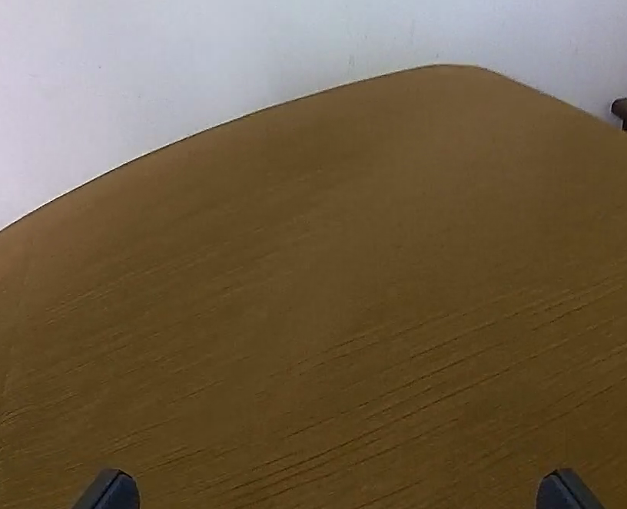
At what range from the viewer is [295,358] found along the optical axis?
0.182 meters

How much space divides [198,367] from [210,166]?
8.31 inches

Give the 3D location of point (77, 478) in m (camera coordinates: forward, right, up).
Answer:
(0.157, -0.096, -0.085)

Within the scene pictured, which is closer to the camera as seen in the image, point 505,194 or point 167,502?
point 167,502

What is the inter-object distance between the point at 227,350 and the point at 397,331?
0.071 m

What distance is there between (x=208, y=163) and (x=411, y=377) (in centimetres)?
26.7

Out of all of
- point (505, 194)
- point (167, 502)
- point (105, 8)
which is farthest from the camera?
point (105, 8)

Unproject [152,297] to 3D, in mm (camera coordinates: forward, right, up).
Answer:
(242, -86, -21)

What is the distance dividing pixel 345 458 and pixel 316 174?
204 mm

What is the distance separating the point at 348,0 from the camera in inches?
16.41

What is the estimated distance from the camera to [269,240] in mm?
256

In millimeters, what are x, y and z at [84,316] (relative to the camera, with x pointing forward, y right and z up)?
(246, -130, -31)

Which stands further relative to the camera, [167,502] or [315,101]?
[315,101]

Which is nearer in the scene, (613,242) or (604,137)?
(613,242)

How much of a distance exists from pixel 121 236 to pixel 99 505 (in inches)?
10.10

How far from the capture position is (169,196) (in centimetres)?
34.1

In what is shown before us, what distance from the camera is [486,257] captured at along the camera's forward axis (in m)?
0.207

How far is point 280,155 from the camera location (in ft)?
1.144

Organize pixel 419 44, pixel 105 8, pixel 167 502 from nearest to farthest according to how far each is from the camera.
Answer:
pixel 167 502, pixel 105 8, pixel 419 44

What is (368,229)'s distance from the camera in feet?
0.798

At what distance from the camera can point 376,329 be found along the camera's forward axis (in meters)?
0.186

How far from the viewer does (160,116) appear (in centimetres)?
42.8

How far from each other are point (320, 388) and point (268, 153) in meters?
0.230
